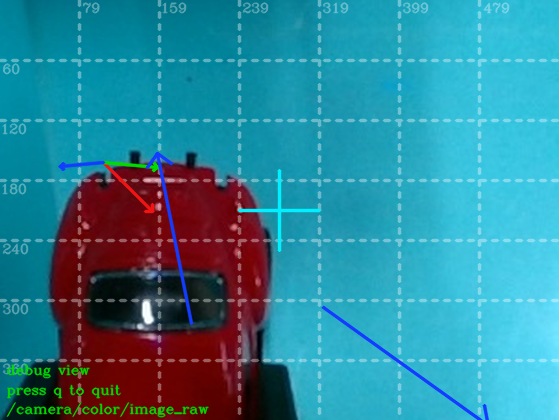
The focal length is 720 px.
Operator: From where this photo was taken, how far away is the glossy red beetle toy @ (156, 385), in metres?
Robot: 0.13
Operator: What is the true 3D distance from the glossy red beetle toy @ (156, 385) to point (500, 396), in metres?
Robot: 0.11
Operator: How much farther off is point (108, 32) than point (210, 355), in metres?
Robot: 0.06
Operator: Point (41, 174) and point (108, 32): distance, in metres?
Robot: 0.05
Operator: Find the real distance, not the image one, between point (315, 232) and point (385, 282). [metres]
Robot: 0.02
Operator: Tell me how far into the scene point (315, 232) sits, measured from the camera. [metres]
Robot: 0.20
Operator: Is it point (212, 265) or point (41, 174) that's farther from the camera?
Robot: point (41, 174)
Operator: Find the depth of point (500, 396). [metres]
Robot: 0.20
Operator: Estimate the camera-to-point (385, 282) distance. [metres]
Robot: 0.20
